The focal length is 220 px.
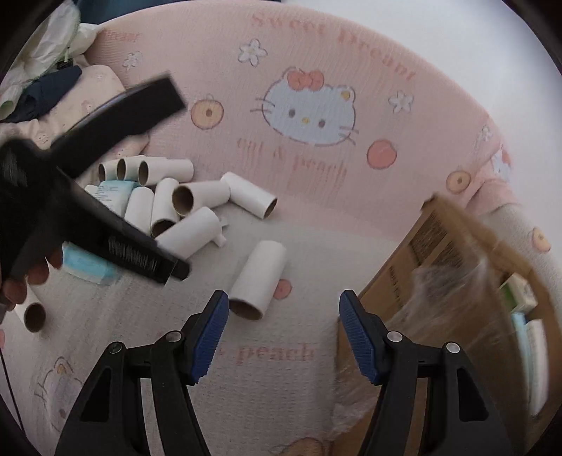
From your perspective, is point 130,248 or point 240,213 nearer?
point 130,248

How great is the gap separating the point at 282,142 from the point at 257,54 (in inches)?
7.80

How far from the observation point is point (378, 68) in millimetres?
322

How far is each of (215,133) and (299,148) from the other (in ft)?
0.569

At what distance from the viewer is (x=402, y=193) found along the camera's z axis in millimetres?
415

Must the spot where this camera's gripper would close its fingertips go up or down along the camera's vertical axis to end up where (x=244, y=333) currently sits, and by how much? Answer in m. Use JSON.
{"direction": "down", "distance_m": 0.068}

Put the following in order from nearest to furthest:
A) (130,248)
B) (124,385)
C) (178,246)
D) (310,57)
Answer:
(124,385)
(130,248)
(178,246)
(310,57)

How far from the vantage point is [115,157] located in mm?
320

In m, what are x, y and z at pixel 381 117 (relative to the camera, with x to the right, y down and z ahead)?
(0.219, -0.252, 0.374)

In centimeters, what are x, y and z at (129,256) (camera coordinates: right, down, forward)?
(-7.8, 1.1, 9.3)

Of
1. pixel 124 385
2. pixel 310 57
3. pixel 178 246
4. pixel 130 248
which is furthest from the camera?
pixel 310 57

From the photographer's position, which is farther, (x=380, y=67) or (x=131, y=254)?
(x=380, y=67)

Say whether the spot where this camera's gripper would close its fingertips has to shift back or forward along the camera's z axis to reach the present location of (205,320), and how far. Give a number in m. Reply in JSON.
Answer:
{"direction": "back", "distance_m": 0.044}

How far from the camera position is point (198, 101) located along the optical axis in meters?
0.360

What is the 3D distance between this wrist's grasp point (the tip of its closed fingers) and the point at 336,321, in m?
0.154

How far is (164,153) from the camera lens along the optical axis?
1.357 feet

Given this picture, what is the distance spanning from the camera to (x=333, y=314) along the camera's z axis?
25.4cm

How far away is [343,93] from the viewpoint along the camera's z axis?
14.28 inches

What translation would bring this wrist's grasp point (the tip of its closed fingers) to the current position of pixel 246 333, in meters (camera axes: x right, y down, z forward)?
(-0.036, 0.068, 0.084)

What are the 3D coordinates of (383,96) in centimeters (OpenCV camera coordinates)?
(22.3, -29.6, 35.3)

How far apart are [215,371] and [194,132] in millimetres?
426

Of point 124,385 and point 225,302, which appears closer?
point 124,385

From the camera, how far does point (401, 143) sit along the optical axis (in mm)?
387

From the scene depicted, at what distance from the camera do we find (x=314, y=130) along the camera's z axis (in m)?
0.399

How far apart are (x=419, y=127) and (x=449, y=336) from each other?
1.525 feet

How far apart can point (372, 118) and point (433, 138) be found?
157 mm

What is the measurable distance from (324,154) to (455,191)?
331 millimetres
